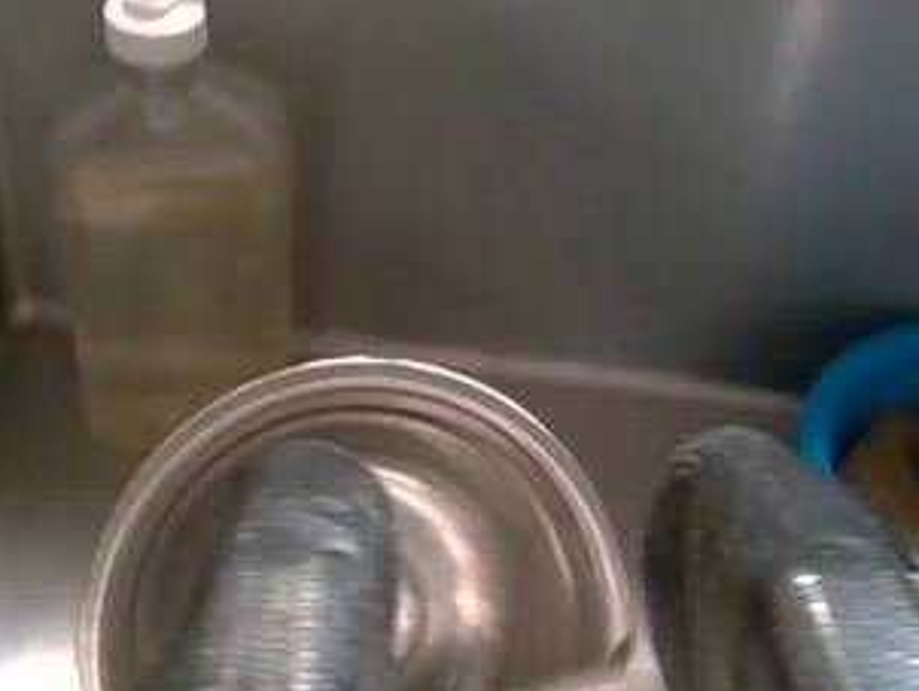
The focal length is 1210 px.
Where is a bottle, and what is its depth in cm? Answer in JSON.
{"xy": [165, 205], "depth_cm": 36.2}
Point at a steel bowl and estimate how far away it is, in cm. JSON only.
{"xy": [427, 570], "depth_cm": 35.0}
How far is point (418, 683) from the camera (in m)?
0.332
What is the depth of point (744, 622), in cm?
7.4
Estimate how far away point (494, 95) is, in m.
0.393
